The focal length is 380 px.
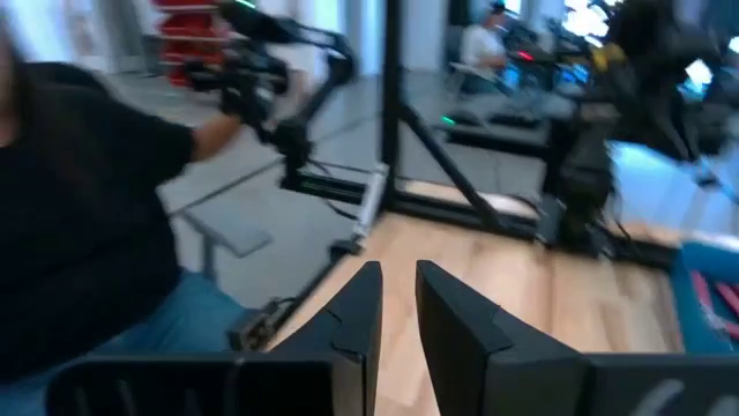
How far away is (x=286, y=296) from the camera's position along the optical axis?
0.552 metres

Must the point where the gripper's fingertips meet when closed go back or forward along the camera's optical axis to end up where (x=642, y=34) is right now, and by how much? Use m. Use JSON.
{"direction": "forward", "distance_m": 0.320}

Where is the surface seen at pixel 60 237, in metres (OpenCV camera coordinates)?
(-0.432, 0.039, 0.524)

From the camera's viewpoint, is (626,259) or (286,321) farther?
(626,259)

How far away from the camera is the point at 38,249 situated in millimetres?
503

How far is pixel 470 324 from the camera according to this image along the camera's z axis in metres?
0.068

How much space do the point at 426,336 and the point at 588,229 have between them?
0.674 m

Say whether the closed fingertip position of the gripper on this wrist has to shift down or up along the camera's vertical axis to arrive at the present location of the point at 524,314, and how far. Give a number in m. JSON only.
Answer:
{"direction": "down", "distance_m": 0.130}

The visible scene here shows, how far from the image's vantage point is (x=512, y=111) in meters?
1.204

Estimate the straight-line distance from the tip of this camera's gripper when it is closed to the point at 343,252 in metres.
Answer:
0.558

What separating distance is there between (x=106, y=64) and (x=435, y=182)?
467.7 cm

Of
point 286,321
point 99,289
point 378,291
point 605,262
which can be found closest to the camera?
point 378,291

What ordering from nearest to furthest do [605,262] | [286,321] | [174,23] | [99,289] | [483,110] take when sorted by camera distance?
[286,321]
[99,289]
[605,262]
[483,110]
[174,23]

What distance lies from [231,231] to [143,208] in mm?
196

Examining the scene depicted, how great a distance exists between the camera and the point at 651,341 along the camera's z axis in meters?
0.487

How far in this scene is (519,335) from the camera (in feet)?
0.210

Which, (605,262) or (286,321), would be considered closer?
(286,321)

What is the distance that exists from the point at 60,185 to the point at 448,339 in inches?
24.99

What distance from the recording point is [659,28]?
0.417m

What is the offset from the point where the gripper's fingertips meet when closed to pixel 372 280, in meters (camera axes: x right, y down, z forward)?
(-0.009, -0.002, -0.020)

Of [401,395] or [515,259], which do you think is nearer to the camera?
[401,395]

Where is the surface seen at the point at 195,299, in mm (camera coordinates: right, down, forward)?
(-325, 171, 710)

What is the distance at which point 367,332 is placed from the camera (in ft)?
0.214

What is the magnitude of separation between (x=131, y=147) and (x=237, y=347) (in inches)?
15.85

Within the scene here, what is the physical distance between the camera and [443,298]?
7.9cm

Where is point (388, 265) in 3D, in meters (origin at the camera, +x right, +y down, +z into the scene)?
(0.037, 0.093, 0.632)

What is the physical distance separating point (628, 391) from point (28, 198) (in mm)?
659
